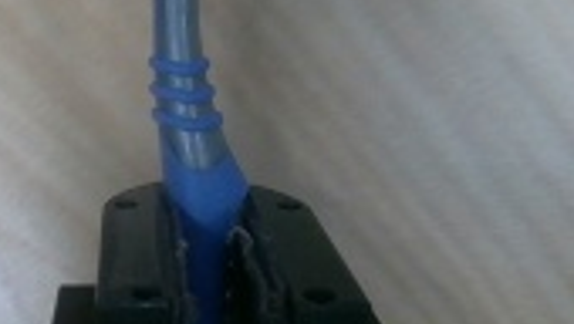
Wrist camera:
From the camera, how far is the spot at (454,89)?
Looks like 13.4 cm.

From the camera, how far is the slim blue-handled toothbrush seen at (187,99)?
Looks like 9.3 cm.

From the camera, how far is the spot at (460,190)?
Looks like 13.5 cm.

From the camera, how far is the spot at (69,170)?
Looks like 11.8 cm.

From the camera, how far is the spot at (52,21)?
Looks like 11.7 cm.

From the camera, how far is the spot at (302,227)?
Looks like 9.3 cm.

